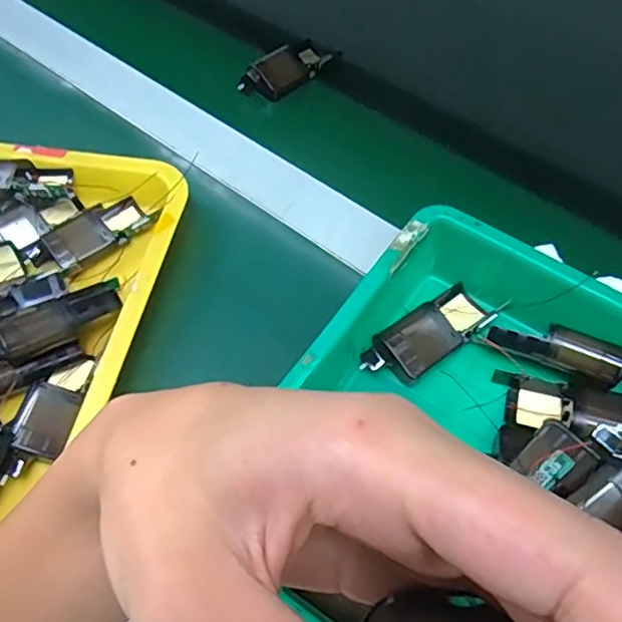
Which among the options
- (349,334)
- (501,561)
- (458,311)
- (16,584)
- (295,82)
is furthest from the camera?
(295,82)

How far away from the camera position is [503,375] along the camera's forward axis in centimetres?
37.2

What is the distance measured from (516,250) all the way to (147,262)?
0.240 m

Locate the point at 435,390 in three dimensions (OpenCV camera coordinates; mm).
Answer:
(78, 50, 374)

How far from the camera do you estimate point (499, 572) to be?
0.090 metres

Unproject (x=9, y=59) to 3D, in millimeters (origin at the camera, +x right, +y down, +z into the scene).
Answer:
(-302, -251, 599)

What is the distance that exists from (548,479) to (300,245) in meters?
0.241

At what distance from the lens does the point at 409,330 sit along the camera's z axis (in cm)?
37.3

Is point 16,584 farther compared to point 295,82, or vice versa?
point 295,82

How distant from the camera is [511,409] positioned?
0.365 metres

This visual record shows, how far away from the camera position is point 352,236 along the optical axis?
17.95 inches

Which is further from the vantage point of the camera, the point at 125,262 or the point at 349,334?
the point at 125,262

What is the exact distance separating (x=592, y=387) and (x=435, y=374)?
9.1 centimetres

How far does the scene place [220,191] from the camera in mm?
477

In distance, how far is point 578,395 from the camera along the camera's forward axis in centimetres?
35.3

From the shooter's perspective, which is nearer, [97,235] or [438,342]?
[438,342]

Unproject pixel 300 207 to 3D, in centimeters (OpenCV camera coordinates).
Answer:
(-0.8, -8.1, 46.9)

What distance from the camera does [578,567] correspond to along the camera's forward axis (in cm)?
8.5

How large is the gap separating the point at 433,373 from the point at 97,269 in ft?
0.824

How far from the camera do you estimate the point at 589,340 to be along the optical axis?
1.149 ft

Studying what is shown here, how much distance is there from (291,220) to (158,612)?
37.3 centimetres

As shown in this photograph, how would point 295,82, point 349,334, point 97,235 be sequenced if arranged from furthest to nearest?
1. point 295,82
2. point 97,235
3. point 349,334

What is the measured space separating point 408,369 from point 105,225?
0.810 ft
